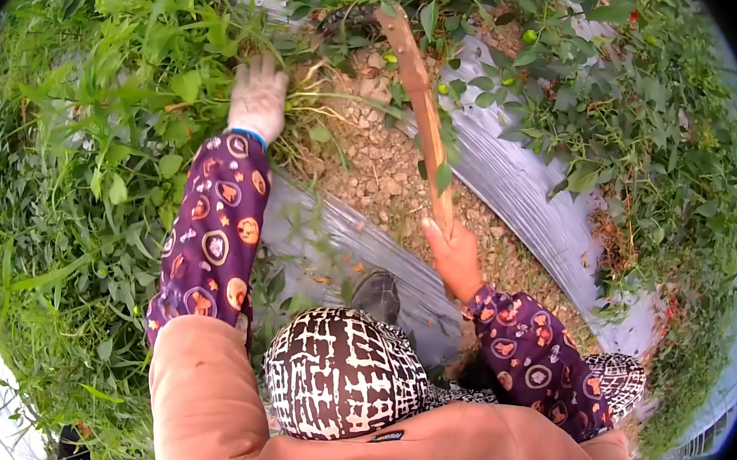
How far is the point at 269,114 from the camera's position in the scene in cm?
38.2

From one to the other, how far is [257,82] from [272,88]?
0.091ft

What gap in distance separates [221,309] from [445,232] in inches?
11.93

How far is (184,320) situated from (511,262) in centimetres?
65.8

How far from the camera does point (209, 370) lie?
0.537 ft

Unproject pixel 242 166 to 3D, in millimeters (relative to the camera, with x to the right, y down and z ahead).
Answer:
(-153, -79, 305)

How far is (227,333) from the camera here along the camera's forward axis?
203 mm

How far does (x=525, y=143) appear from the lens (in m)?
0.435

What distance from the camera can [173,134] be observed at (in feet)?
1.117

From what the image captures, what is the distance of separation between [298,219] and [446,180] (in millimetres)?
283

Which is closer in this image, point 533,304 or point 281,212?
point 533,304

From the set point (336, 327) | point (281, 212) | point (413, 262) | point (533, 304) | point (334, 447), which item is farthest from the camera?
point (413, 262)

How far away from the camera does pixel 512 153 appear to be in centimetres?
44.8

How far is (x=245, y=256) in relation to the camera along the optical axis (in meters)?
0.259

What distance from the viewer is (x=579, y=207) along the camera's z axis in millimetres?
466

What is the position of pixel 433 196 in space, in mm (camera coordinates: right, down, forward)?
(90, -46, 371)

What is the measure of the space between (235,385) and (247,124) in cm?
34.4

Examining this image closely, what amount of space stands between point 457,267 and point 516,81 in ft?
1.158

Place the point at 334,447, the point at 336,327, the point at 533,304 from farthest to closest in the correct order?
1. the point at 533,304
2. the point at 336,327
3. the point at 334,447

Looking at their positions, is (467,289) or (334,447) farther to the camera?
(467,289)

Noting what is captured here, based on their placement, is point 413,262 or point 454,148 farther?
point 413,262

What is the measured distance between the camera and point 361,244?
0.542 metres

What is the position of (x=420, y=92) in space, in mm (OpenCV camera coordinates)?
(66, -170, 306)
